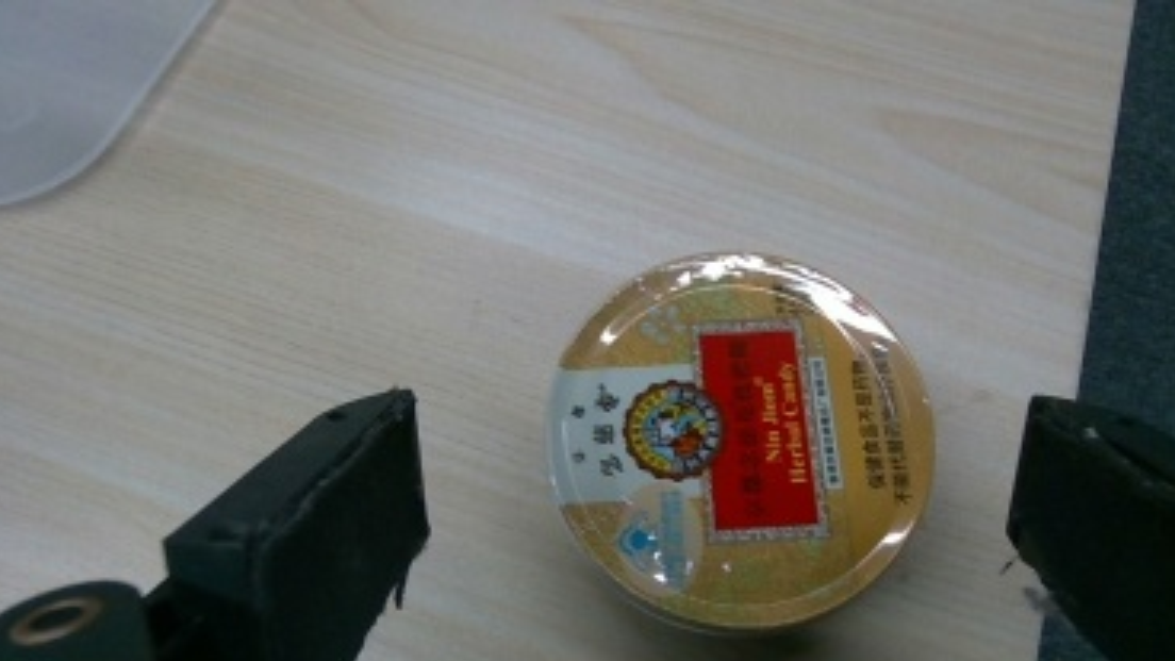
(1) How broad is the round candy tin? Give it in inches.
Solution: 2.7 inches
